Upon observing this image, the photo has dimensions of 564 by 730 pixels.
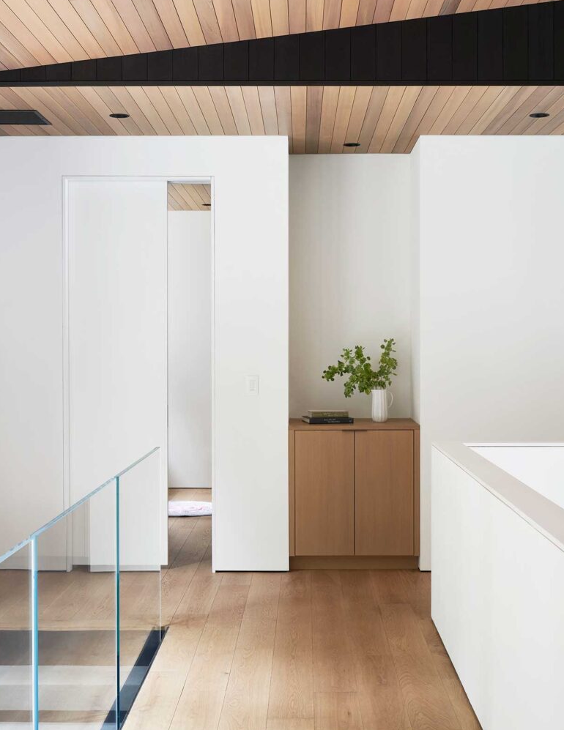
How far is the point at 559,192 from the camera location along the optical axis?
4.45 m

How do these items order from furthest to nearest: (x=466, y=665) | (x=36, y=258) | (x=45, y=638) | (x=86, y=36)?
(x=36, y=258) > (x=86, y=36) > (x=466, y=665) > (x=45, y=638)

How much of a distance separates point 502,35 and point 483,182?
1.02 m

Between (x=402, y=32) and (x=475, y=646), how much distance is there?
2731 mm

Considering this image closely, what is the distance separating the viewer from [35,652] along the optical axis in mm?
1828

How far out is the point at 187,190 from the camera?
536cm

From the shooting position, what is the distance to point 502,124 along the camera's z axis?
4.20m

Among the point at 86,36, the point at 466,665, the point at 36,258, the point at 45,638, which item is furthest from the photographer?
the point at 36,258

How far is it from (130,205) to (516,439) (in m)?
2.70

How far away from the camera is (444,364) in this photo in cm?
447

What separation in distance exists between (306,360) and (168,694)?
257 cm

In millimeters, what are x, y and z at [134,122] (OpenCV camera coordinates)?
(-816, -1341, 4135)

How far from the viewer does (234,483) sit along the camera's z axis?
4.48m

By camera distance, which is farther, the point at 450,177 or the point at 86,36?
the point at 450,177

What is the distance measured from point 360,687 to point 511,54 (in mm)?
2902

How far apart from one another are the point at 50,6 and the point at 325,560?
10.7ft

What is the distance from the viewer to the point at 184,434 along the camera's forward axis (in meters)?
6.64

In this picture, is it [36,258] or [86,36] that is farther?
[36,258]

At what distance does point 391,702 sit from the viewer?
2.84 metres

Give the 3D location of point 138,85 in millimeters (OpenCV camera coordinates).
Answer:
(-680, -1328, 3547)

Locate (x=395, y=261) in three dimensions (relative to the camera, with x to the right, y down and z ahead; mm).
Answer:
(760, -689, 4992)

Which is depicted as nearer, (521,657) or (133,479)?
(521,657)

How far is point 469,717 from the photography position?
2699mm
